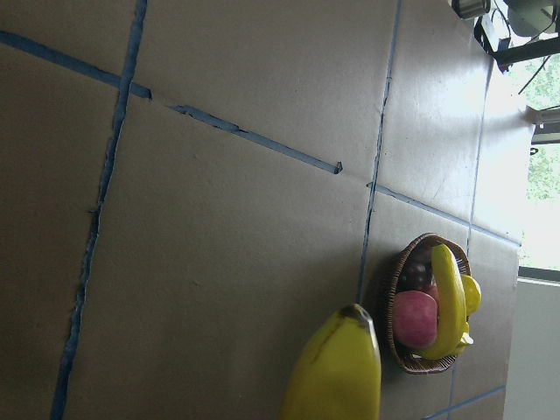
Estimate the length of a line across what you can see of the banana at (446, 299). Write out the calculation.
Actual size ≈ 15.5 cm
Edges: (436, 358), (454, 256)
Size in the image = √((454 - 436)² + (358 - 256)²) = 104 px
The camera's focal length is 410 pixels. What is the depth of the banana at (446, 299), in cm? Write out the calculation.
Distance = focal length · actual size / size in the image = 410 · 15.5 / 104 = 61.1 cm
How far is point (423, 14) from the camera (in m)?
0.71
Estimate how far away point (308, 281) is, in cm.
52.1
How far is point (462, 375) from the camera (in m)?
0.90
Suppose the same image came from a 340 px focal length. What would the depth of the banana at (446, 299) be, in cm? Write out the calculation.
Distance = focal length · actual size / size in the image = 340 · 15.5 / 104 = 50.7 cm
